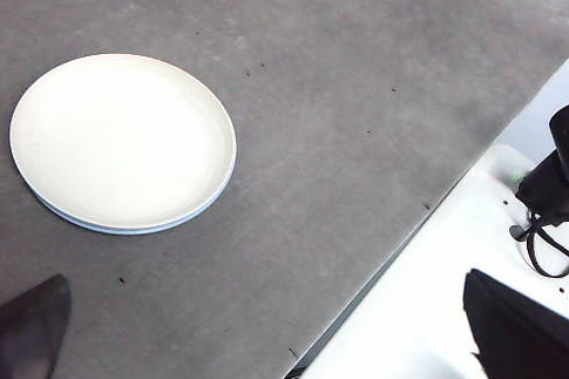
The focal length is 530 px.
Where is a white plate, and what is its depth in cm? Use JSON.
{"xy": [121, 141], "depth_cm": 52.4}
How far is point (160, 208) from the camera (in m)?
0.49
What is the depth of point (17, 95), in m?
0.54
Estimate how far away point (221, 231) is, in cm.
50.1
